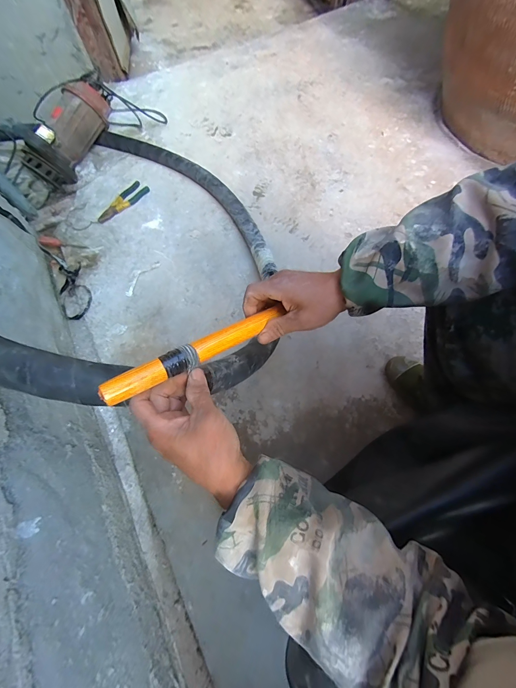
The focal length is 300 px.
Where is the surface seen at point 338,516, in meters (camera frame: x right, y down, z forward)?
(0.078, 0.164, 0.297)

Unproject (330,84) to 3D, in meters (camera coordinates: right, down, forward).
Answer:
(0.292, -1.042, 1.151)

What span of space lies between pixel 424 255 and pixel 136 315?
726mm

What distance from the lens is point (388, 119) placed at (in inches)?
42.76

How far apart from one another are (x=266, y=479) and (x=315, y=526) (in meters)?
0.06

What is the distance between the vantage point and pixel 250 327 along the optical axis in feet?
1.17

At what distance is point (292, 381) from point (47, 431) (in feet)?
1.65

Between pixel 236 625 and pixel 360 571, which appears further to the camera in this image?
pixel 236 625

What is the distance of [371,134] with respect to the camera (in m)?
1.06

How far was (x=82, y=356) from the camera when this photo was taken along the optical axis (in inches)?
31.61

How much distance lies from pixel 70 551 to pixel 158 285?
0.62 m

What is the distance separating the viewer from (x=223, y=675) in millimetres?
568

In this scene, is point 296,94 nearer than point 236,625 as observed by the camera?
No

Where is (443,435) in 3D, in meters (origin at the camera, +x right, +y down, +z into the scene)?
(0.303, 0.148, 0.496)

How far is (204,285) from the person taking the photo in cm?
85.5

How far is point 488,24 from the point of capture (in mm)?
643

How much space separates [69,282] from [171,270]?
29.5 centimetres

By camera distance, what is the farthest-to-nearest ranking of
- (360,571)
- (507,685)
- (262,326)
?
(262,326) → (360,571) → (507,685)

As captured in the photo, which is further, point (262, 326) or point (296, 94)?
point (296, 94)

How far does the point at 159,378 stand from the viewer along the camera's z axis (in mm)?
305

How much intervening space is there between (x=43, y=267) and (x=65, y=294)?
0.09 metres

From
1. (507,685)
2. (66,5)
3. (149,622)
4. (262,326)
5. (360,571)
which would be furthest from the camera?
(66,5)

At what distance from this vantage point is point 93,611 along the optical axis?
44.8 cm
